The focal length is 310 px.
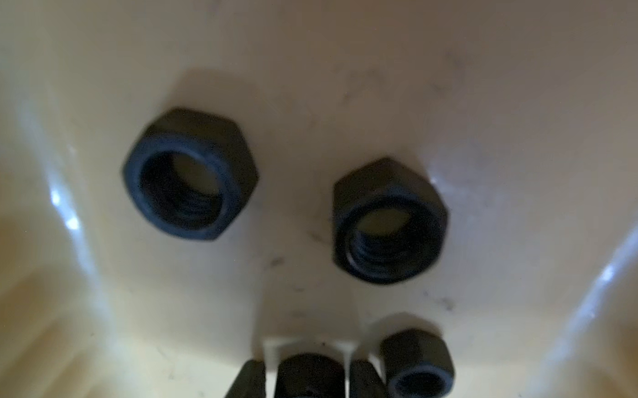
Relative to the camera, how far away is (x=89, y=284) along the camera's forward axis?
2.99 inches

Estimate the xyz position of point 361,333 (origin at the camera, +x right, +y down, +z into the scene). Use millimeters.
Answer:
(11, 34, 83)

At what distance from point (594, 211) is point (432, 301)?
3.7cm

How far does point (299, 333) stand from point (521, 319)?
0.057 m

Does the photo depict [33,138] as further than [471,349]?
No

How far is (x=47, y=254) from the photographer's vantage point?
67mm

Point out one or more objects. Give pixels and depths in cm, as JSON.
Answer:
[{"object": "black nut", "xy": [309, 397], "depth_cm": 8.1}]

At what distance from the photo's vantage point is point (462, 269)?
0.073m

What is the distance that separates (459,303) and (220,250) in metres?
0.060

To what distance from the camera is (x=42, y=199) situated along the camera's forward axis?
0.063 metres

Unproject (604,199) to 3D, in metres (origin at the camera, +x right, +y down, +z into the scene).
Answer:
(0.058, 0.000, 0.068)

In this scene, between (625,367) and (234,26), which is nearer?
(234,26)

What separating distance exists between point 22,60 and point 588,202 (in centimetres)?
11.5

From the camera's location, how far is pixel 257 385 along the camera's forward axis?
0.262ft

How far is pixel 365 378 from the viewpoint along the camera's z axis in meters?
0.083

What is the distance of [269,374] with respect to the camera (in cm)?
9.2

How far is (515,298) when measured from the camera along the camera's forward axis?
0.077m
